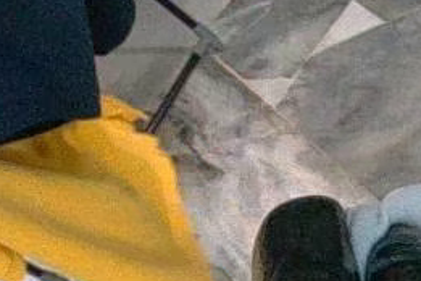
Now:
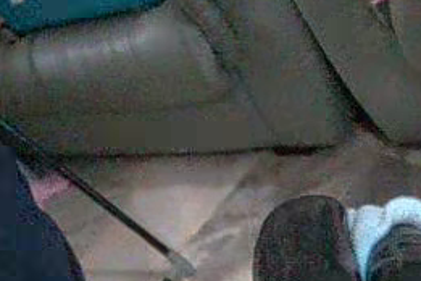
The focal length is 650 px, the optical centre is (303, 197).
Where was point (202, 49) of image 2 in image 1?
out of view
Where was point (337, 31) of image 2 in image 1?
out of view
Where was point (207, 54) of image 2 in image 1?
out of view
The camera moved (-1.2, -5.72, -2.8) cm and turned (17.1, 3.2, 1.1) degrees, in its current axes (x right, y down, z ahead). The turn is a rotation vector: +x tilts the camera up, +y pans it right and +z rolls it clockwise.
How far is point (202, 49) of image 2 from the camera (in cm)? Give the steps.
Match in image 1: out of view, so can't triangulate
Depth by eye ≈ 124.3 cm
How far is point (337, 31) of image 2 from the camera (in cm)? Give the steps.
Match in image 1: out of view, so can't triangulate
Depth by eye ≈ 111.9 cm
